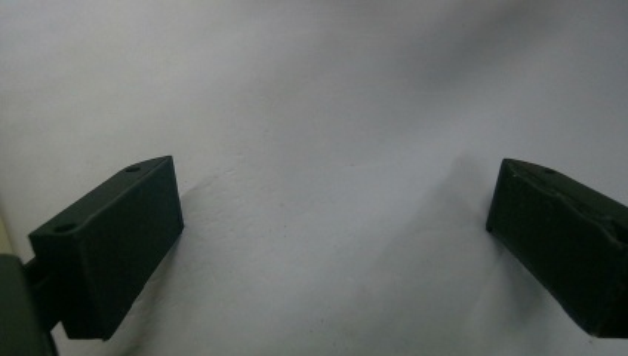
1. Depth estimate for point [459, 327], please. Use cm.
8.6 centimetres.
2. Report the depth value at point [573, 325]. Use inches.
3.4 inches.
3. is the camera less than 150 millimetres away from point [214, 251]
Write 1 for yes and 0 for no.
1
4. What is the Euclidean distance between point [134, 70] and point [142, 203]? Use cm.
7.3 centimetres.
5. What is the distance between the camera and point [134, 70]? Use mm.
119 millimetres.
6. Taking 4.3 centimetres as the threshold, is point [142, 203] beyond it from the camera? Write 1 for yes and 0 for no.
1
